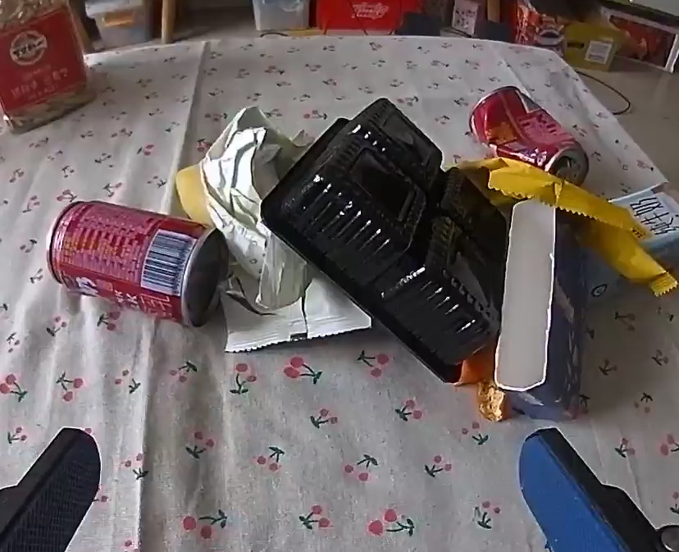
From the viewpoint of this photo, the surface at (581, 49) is 1179 mm away.
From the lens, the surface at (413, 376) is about 242 mm away.
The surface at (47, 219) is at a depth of 299 mm.
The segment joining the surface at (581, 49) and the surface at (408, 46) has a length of 1009 mm.
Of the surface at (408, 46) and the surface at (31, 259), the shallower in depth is the surface at (31, 259).
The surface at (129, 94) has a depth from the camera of 398 mm.
